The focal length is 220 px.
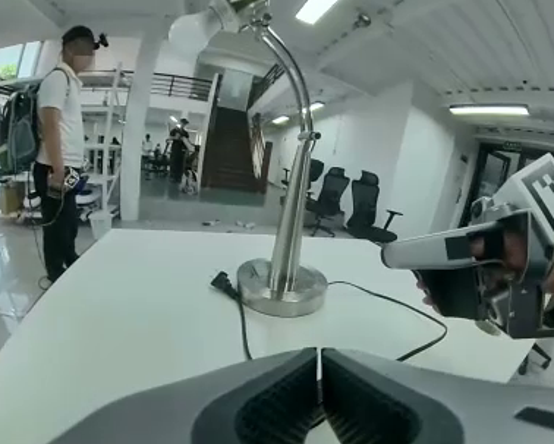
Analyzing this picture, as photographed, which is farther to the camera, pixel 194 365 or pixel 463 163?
pixel 463 163

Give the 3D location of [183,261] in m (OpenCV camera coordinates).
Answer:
(-0.179, 0.073, 0.412)

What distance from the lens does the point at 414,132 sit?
115.98 inches

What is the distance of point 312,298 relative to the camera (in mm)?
299

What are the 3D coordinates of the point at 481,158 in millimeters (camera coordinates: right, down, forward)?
(4033, -1409, 3277)

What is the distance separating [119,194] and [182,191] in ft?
4.066

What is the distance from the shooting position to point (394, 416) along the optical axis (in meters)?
0.050

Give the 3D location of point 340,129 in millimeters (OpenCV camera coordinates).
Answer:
(1209, -1855, 4121)

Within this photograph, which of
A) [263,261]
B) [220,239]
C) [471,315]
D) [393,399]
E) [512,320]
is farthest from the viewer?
[220,239]

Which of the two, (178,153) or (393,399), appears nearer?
(393,399)

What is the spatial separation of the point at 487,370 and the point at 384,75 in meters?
4.039

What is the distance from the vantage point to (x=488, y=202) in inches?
6.39

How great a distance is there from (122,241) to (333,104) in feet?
15.876

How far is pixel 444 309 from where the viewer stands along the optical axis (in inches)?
6.64

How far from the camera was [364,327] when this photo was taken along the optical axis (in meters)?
0.277

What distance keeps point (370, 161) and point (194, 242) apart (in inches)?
140.62

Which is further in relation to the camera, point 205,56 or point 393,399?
point 205,56

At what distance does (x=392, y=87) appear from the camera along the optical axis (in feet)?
10.223

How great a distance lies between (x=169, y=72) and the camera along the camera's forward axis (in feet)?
11.716

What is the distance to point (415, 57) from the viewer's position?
7.377ft

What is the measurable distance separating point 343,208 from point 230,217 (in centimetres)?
191.4

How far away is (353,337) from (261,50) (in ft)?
11.985

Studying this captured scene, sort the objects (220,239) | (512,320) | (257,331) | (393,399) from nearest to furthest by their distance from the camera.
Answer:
(393,399) → (512,320) → (257,331) → (220,239)
